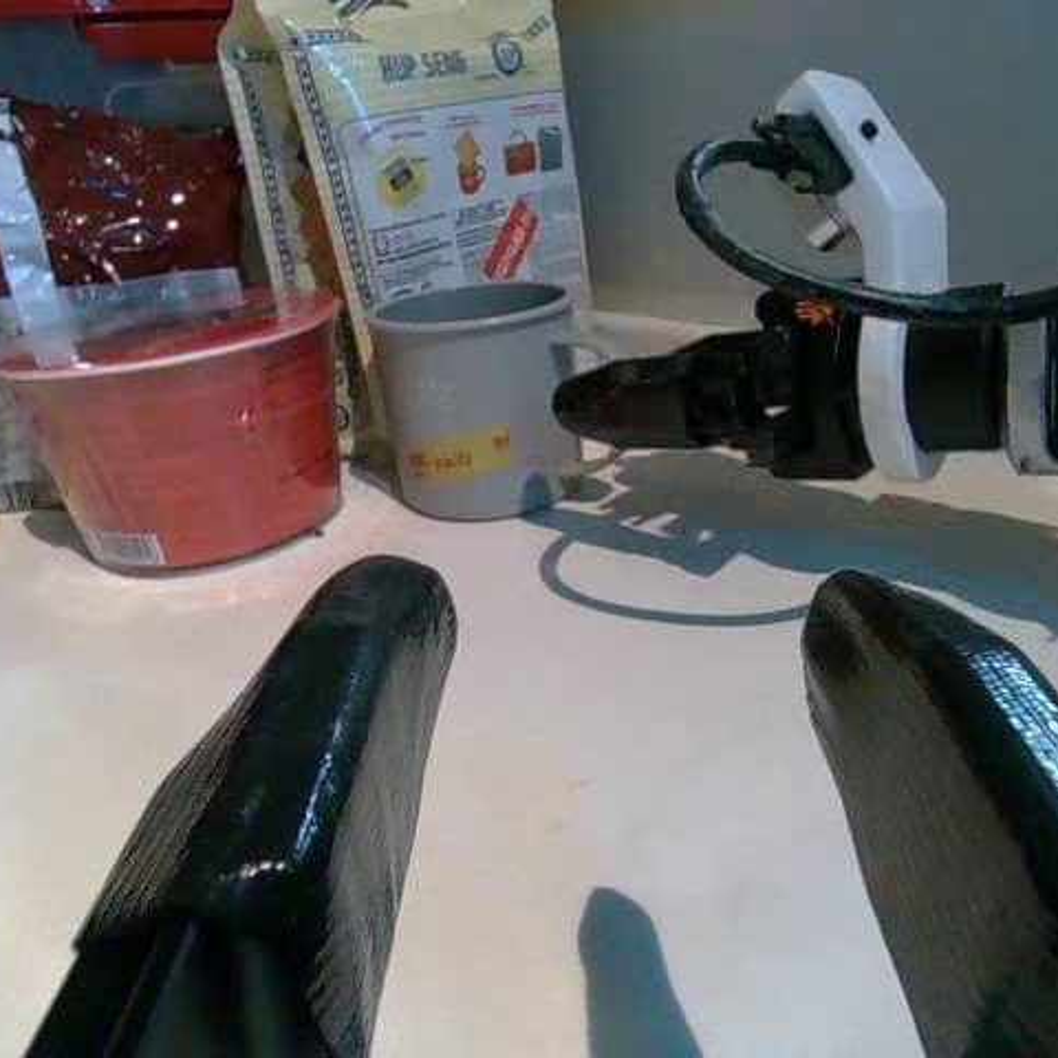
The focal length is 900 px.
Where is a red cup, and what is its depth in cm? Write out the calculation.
Position in the image: (184, 435)
Edges: (51, 470), (333, 407)
Size in pixels = sqrt((333 - 51)**2 + (470 - 407)**2) = 289 px
True size ~ 10.3 cm
Distance = focal length * true size / size in pixels = 900 * 10.3 / 289 = 32.1 cm
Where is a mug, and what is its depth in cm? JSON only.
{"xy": [472, 358], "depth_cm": 32.8}
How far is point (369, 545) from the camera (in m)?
0.35
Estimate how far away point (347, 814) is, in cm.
6.3
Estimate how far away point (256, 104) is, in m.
0.38
